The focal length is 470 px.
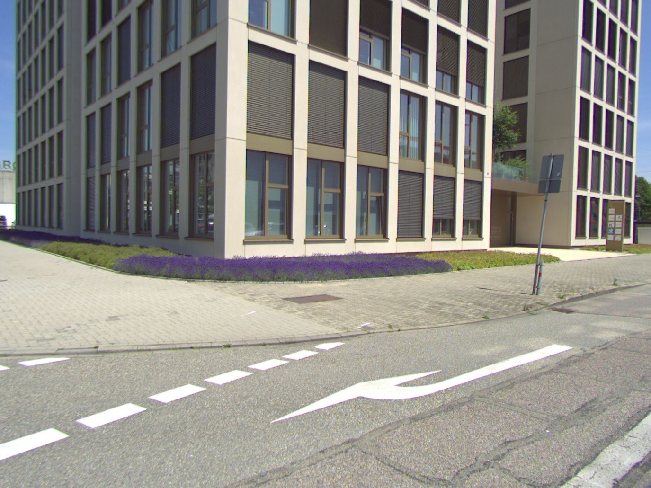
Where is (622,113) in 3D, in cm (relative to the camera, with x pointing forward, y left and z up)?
(4132, -2529, 1072)

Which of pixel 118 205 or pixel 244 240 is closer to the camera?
pixel 244 240

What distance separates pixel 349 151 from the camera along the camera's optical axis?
62.1ft

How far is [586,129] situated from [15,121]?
5036 centimetres

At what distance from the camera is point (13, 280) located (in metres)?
10.9

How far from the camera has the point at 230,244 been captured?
15.4 m

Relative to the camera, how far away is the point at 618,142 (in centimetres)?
4033

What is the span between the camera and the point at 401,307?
9641mm

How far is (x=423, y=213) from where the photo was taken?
2266 centimetres

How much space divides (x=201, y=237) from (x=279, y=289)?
6493 millimetres

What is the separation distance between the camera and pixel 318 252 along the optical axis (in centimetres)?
1773

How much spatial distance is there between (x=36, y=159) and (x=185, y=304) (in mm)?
37451

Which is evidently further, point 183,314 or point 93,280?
point 93,280

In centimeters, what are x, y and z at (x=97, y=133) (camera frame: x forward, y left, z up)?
(2498, 1249, 583)

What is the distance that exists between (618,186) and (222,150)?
37.7m

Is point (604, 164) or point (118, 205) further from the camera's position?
point (604, 164)

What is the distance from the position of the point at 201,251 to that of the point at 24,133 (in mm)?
34028

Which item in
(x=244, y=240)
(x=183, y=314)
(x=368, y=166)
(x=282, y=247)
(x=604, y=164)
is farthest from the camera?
(x=604, y=164)

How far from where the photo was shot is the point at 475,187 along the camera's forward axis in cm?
2562

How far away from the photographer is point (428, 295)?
11.3 metres

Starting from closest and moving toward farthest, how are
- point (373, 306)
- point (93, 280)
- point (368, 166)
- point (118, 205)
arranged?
point (373, 306) < point (93, 280) < point (368, 166) < point (118, 205)

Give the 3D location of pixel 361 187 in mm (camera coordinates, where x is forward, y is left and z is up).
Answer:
(20328, -1546, 2360)

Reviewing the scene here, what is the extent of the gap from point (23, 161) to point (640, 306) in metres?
47.9
